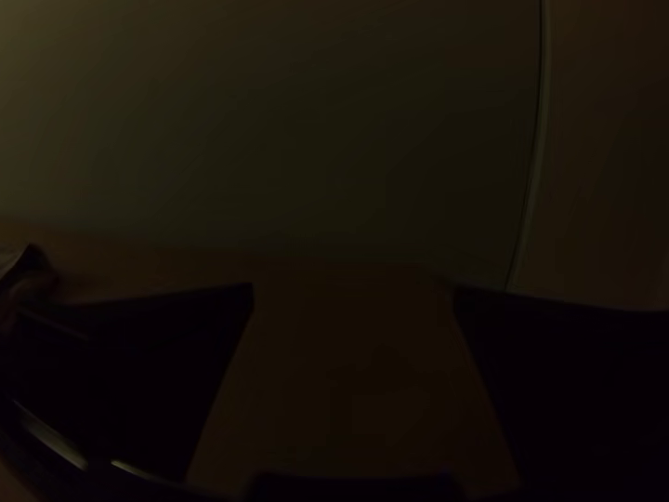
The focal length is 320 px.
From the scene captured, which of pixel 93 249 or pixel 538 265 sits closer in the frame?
pixel 93 249

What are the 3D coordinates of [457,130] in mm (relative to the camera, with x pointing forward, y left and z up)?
(555, -239, 230)

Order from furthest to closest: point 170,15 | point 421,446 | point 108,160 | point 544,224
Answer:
point 544,224, point 108,160, point 170,15, point 421,446

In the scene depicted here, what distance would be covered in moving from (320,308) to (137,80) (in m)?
0.525

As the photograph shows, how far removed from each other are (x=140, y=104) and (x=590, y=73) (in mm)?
916

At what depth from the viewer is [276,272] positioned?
19.78 inches

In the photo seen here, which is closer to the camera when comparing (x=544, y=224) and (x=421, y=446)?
(x=421, y=446)

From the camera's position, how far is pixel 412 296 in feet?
1.550

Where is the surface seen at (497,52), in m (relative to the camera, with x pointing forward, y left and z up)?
(0.502, -0.336, 0.403)

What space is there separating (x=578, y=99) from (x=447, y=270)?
0.486m

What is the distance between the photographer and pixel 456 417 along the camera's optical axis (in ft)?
0.785

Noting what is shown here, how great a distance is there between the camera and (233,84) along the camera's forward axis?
0.482 m

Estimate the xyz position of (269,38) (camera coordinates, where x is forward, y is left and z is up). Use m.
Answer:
(0.459, 0.120, 0.365)

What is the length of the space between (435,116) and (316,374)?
49.1cm

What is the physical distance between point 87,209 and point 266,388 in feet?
1.842

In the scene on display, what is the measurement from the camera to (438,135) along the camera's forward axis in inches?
21.83

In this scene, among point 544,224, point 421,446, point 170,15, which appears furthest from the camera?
point 544,224

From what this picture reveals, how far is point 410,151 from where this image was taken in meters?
0.560

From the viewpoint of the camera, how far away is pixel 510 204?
626 mm

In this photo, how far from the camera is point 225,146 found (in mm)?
520

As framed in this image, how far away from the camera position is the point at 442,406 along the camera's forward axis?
25.4 cm

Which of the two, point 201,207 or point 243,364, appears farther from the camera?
point 201,207

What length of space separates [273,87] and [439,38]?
1.080ft
